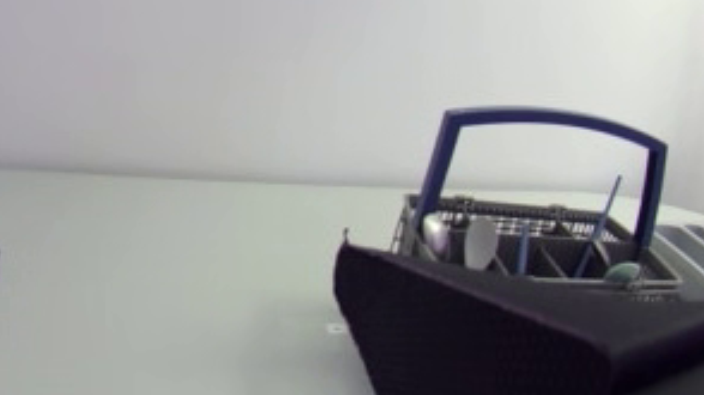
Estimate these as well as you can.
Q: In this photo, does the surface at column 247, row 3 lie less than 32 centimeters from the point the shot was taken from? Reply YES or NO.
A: NO
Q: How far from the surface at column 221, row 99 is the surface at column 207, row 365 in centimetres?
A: around 45.8 centimeters
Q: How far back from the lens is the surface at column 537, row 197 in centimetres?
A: around 94.2 centimeters
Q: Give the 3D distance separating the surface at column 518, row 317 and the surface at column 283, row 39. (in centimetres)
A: around 73.7 centimeters
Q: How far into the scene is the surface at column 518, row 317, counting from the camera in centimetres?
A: around 6.5 centimeters
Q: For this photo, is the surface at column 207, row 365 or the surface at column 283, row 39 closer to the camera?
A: the surface at column 207, row 365
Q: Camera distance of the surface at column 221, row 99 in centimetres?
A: around 75.5 centimeters
